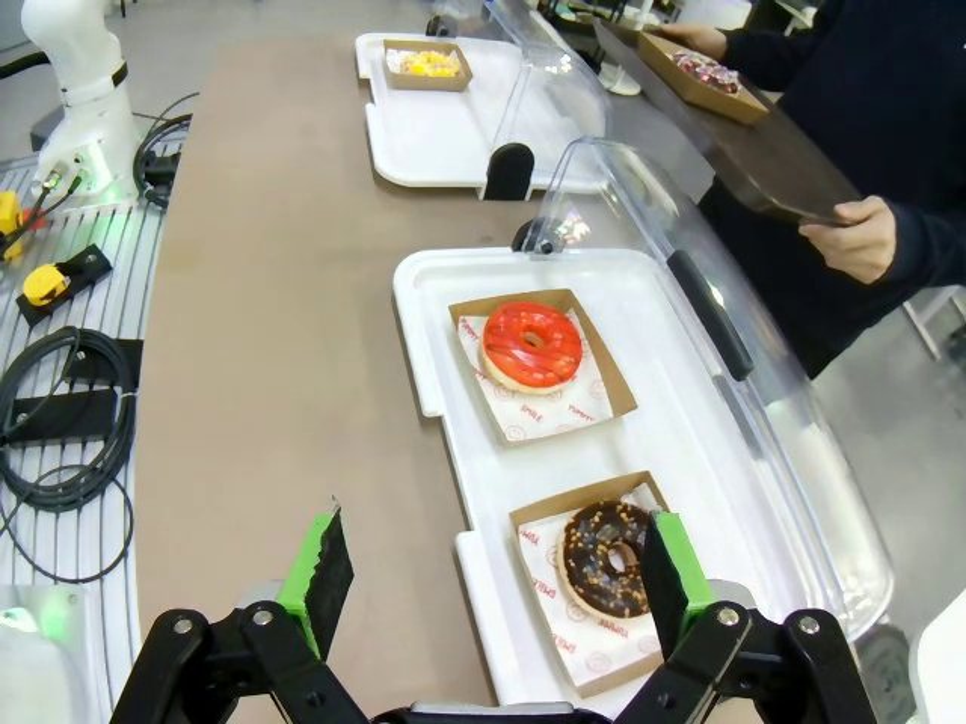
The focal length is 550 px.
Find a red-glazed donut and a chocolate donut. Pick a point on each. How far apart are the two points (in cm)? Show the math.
Red-glazed donut: at (532, 347), depth ≈ 47.1 cm
Chocolate donut: at (606, 531), depth ≈ 39.0 cm
Offset across the image ≈ 14.9 cm
Depth offset = 47.1 − 39.0 = 8.1 cm
Distance = √(offset across the image² + depth offset²) = √(14.9² + 8.1²) = 17.0 cm
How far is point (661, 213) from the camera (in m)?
0.37
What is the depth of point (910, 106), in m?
0.41
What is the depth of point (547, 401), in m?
0.47
